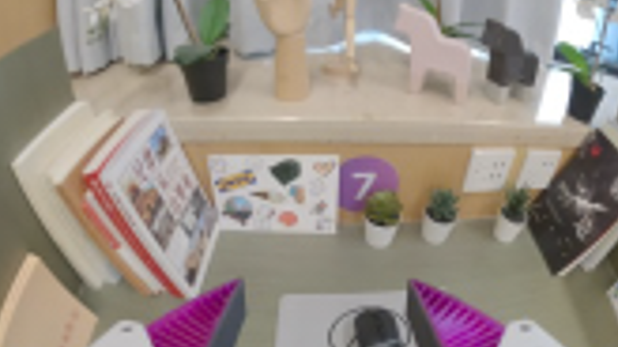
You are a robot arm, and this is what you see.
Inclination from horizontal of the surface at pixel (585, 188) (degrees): 63 degrees
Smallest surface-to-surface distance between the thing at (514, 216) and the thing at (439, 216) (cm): 8.5 centimetres
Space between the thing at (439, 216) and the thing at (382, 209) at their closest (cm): 4.4 centimetres
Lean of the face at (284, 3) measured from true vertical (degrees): 9 degrees
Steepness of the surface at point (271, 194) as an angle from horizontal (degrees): 81 degrees
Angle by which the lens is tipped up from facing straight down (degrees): 53 degrees
